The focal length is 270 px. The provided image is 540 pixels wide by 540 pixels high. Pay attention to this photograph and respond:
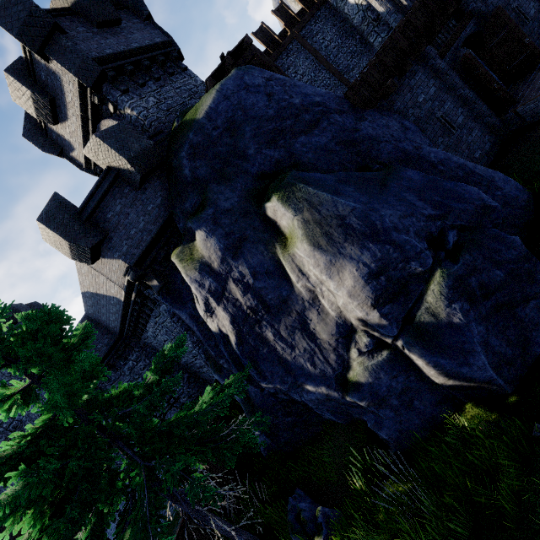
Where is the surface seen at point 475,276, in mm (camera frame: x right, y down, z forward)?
(4120, 127, 5414)

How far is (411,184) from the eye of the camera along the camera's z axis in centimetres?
686

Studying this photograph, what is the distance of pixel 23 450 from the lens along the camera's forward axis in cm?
504

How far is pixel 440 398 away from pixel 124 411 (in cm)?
695

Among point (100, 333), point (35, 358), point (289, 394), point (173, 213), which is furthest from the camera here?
point (100, 333)

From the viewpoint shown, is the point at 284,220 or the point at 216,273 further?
the point at 216,273

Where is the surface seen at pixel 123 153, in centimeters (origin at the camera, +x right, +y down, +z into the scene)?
(-472, -374, 870)

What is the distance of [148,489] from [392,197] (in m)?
8.04

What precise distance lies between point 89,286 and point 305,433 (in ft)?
39.2

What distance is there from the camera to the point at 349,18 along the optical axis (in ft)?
52.6

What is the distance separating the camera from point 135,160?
891cm

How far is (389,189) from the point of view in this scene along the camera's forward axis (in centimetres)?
666

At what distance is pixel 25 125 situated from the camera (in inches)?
520

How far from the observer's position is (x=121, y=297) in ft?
41.0

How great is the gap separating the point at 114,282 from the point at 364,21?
64.1 ft

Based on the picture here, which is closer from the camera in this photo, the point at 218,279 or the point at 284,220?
the point at 284,220

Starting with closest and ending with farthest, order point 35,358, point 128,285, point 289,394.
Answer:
1. point 35,358
2. point 289,394
3. point 128,285

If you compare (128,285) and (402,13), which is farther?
(402,13)

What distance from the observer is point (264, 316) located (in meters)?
7.40

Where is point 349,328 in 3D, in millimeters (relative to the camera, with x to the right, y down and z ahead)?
(1931, 1420, 6539)

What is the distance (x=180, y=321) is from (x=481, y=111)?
14467mm

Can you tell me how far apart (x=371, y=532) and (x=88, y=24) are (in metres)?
18.2

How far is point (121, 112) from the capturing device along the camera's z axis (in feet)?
36.5
